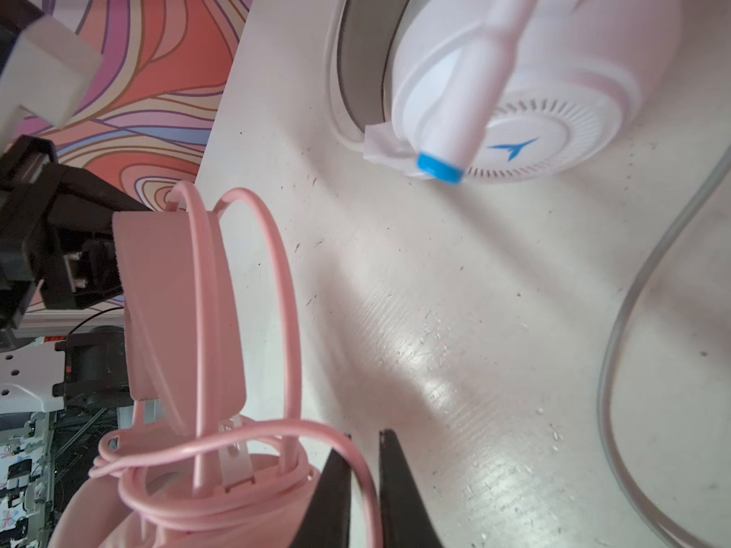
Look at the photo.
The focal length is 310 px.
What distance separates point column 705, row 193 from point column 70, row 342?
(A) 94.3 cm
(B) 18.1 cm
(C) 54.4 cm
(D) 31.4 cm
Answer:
(C)
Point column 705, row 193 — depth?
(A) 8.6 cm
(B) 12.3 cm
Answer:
(B)
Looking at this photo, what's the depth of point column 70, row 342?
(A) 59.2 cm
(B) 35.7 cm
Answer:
(B)
